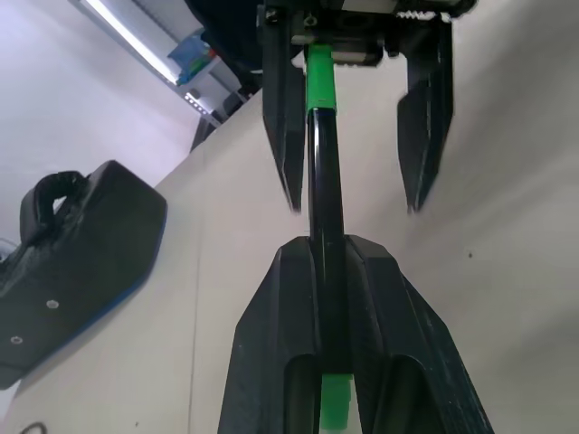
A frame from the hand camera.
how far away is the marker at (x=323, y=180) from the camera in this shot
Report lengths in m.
The camera is 0.10 meters from the marker at (x=323, y=180).
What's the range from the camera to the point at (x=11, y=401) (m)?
That's 0.54 meters.
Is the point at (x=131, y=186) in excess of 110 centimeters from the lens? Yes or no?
No
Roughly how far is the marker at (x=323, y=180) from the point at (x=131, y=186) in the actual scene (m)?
About 0.50 meters apart.
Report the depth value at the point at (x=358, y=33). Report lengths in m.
Around 0.14 meters.
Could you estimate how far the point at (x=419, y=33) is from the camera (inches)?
Estimated at 6 inches.
